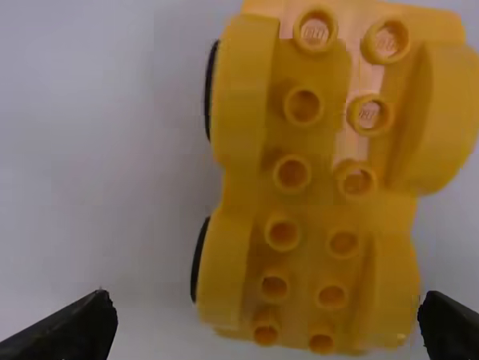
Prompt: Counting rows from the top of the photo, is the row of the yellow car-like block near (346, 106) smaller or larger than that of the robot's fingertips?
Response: Smaller.

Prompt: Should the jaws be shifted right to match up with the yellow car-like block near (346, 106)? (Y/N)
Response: Y.

